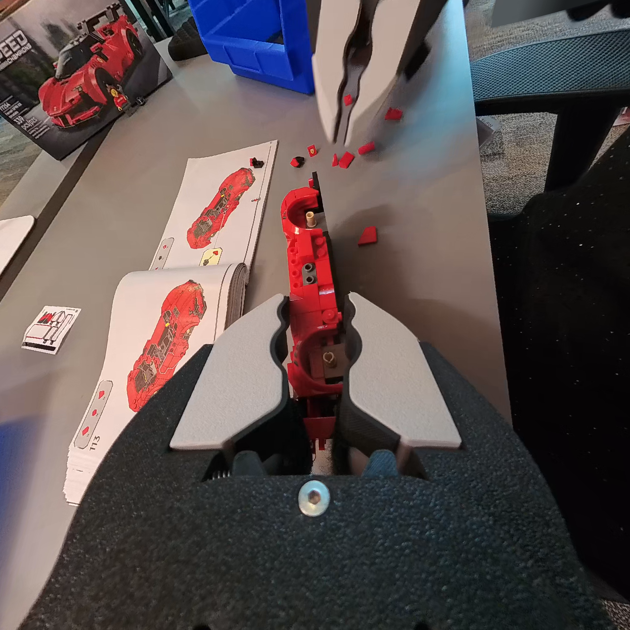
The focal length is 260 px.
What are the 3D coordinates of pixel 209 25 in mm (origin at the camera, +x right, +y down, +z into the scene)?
(-147, -405, 370)

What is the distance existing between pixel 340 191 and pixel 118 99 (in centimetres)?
47.9

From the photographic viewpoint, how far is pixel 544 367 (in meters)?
0.156

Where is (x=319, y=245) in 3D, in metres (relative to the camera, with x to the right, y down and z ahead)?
(0.003, -0.039, 0.149)

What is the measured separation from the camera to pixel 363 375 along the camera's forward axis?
81 mm

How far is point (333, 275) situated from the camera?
0.162 m

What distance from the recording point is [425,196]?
0.220 metres

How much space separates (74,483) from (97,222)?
317 millimetres

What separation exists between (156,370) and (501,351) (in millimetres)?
253

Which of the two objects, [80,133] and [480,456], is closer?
[480,456]

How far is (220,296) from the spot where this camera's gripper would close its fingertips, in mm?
104

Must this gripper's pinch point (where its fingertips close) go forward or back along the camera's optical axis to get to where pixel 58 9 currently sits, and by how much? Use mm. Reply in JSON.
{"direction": "forward", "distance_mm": 231}

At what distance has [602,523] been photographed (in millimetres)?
139

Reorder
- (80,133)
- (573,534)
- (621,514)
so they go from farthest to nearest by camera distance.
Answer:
1. (80,133)
2. (573,534)
3. (621,514)

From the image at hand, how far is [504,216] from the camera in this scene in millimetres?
298

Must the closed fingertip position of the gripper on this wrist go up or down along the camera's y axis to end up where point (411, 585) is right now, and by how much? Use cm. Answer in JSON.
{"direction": "down", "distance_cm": 4.9}

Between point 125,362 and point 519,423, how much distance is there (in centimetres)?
29.9

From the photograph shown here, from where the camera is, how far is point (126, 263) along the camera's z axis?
0.302m

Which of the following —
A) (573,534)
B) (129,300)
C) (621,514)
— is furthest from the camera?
(129,300)

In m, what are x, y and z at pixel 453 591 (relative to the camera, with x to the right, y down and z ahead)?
(0.021, 0.041, 0.039)

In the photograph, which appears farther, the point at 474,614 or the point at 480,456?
the point at 480,456

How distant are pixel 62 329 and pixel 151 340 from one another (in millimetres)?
145

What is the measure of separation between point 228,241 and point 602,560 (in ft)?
1.146

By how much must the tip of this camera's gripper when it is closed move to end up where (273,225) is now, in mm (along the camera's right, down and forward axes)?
(-41, -79, 115)

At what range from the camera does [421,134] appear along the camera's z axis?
0.820 ft

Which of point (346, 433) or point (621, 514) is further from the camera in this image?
point (621, 514)

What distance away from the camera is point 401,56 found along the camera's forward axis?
0.599 ft
